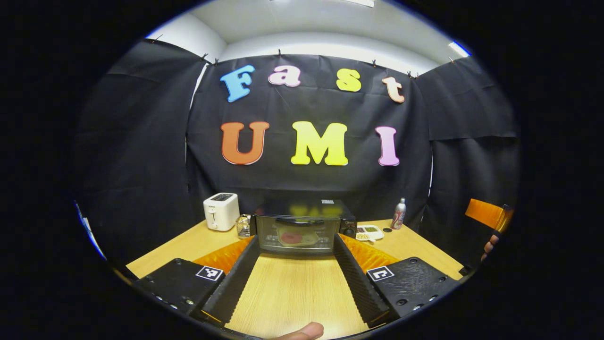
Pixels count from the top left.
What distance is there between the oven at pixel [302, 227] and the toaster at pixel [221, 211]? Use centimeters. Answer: 35 centimeters
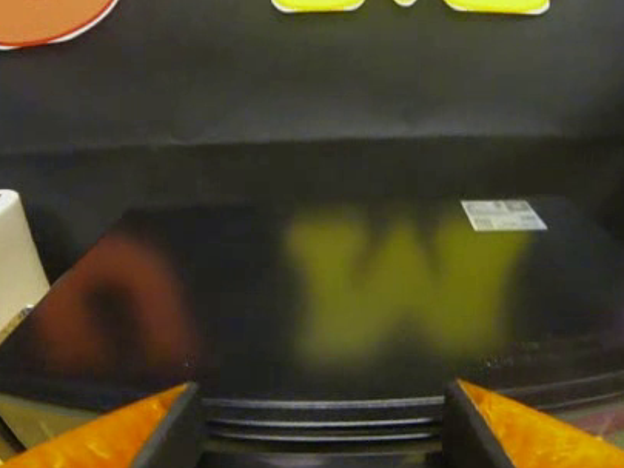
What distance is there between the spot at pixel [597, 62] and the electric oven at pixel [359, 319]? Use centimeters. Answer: 49 centimeters
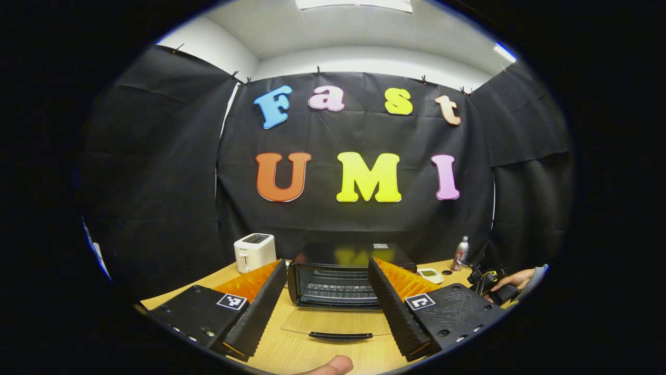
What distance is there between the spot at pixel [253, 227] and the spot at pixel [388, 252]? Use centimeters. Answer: 67 centimeters
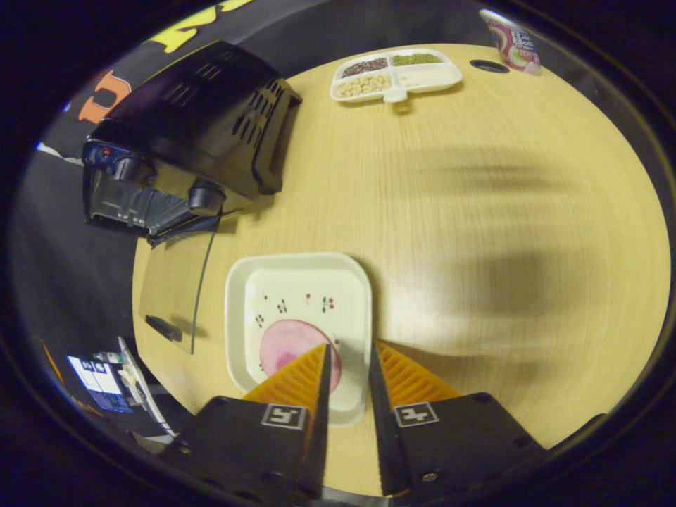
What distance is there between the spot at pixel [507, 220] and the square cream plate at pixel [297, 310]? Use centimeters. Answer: 17 centimeters
